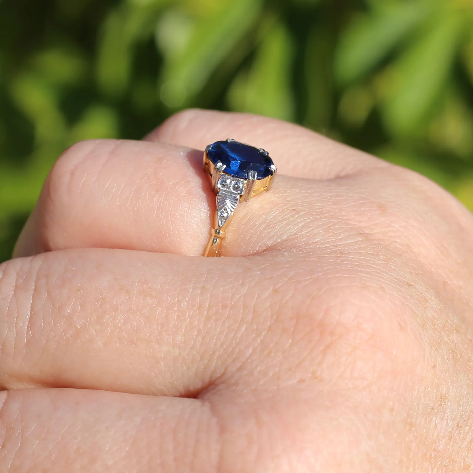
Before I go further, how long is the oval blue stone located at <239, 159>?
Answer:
1.0 cm
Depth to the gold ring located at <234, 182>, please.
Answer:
11.4 cm
